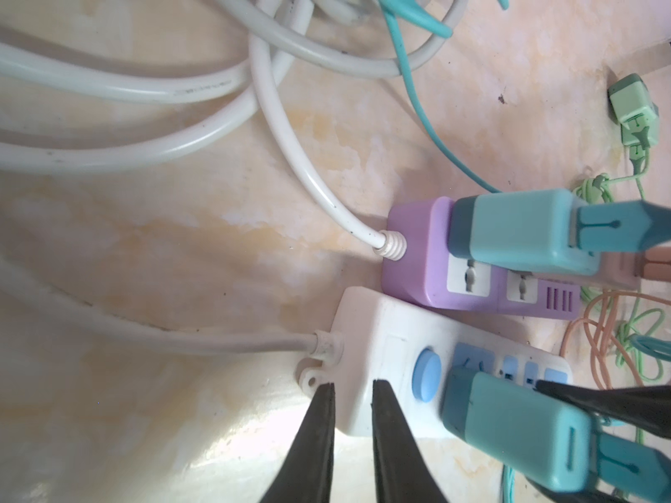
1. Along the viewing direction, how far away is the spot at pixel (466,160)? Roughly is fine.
It's about 18 centimeters away.
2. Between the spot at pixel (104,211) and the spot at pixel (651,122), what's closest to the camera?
The closer one is the spot at pixel (104,211).
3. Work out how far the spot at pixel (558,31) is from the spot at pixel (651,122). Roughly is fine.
19 centimeters
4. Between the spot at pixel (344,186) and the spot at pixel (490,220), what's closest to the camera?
The spot at pixel (490,220) is closer to the camera.
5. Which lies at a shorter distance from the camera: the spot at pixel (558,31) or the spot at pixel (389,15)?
the spot at pixel (389,15)
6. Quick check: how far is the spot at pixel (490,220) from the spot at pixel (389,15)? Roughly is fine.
About 8 centimeters apart.
